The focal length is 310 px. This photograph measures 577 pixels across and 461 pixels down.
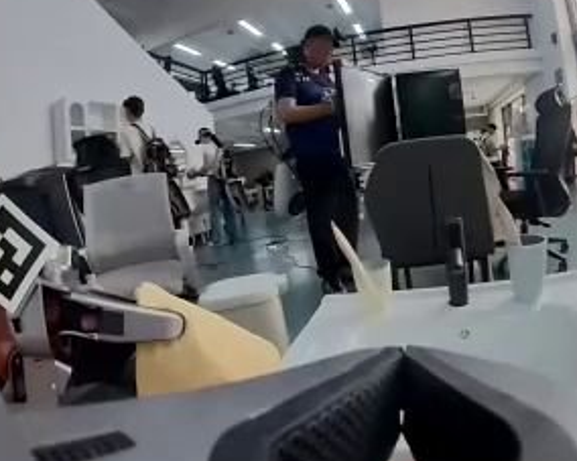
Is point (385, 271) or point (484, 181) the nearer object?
point (385, 271)

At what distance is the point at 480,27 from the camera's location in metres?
4.343

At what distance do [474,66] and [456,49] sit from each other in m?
0.519

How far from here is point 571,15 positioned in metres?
2.775

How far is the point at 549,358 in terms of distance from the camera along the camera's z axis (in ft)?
1.119

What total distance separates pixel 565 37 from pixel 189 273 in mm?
5982

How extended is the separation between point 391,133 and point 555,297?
118.2 cm

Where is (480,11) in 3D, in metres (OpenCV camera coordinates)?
(3.410, -4.354, 4.224)

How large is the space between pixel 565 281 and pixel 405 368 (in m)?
0.618

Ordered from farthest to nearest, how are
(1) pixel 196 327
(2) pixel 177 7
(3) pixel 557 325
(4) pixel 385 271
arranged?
(2) pixel 177 7 > (4) pixel 385 271 > (3) pixel 557 325 > (1) pixel 196 327

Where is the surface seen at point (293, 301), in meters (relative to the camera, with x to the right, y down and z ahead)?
(0.023, 0.469, 2.070)

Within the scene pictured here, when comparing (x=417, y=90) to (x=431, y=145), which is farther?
(x=417, y=90)

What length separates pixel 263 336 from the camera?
3.678ft

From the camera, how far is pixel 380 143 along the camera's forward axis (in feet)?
4.455

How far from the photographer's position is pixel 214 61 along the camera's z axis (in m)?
6.565

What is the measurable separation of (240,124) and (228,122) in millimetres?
279

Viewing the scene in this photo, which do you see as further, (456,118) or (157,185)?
(157,185)

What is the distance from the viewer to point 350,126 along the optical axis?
121.5cm

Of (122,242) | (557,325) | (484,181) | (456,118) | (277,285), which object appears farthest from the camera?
(122,242)

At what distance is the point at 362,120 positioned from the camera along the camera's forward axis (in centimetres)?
127.0

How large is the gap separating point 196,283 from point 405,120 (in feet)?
4.167

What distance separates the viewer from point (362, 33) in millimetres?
5234

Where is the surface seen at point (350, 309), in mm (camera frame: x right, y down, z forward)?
(124, 170, 639)
